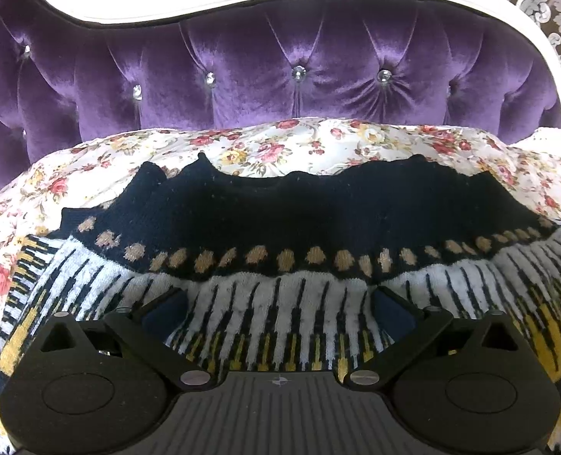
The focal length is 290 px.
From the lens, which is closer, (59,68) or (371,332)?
(371,332)

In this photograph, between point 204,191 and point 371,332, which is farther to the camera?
point 204,191

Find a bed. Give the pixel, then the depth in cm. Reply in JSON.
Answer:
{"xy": [321, 140], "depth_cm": 22.7}

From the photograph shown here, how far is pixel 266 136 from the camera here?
0.787 feet

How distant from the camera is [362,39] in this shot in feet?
0.756

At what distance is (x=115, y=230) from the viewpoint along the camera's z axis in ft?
0.453

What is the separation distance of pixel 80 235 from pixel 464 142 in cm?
33.5

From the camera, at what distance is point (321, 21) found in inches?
8.84

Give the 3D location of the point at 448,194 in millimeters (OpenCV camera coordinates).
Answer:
(108, -21, 159)

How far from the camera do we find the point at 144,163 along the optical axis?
0.179 metres

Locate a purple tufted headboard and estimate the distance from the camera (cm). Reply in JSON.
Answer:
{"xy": [283, 67], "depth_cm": 25.4}

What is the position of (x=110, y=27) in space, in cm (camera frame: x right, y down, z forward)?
(-19.5, -23.0, 22.2)

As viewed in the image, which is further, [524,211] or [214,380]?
[524,211]

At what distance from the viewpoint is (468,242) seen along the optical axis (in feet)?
0.435

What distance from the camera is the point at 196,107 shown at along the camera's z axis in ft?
0.923

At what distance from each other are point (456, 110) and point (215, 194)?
0.291m

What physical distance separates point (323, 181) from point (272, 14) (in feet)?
0.637

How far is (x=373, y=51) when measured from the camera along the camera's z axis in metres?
0.237

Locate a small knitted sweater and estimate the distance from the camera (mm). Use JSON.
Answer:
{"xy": [283, 217], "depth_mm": 149}

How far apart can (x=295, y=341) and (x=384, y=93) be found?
0.266 m
